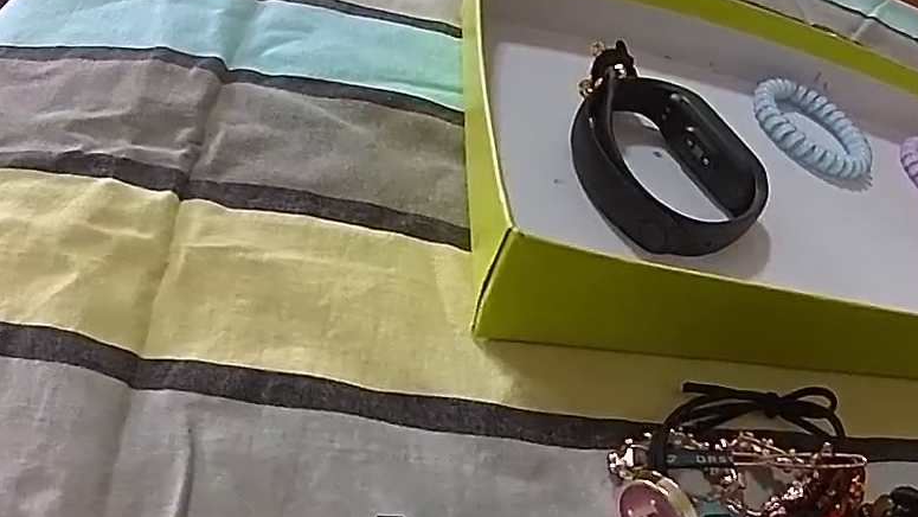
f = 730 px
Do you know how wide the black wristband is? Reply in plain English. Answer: Around 0.06 m, I'd say.
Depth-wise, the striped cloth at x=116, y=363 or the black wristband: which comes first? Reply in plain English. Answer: Looks like the striped cloth.
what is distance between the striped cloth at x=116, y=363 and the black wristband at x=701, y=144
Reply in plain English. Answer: 0.17 m
